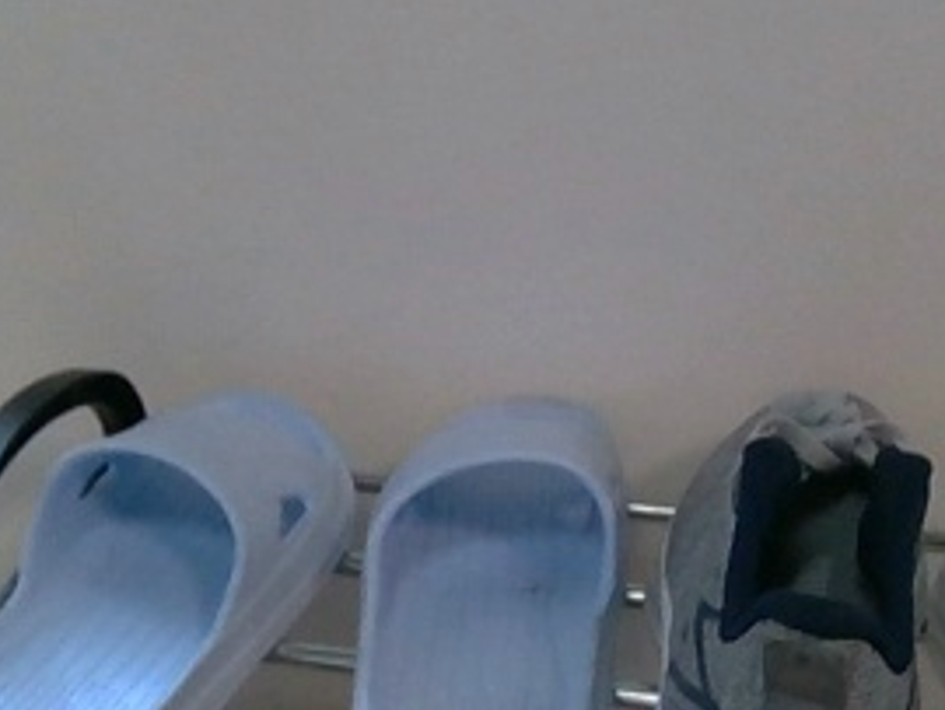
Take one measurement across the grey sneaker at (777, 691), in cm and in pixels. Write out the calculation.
Physical span ≈ 7.1 cm
Opposite edges: (661, 686), (916, 699)
Apparent span = √((916 − 661)² + (699 − 686)²) = 255 px
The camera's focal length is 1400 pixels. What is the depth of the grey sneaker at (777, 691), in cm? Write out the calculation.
Distance from the camera = focal length × physical span / apparent span = 1400 × 7.1 / 255 = 39.0 cm
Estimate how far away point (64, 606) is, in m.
0.467
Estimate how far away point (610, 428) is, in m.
0.619
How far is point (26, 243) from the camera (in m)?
0.624
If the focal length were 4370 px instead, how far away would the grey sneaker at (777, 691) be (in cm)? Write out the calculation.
Distance from the camera = focal length × physical span / apparent span = 4370 × 7.1 / 255 = 121.7 cm
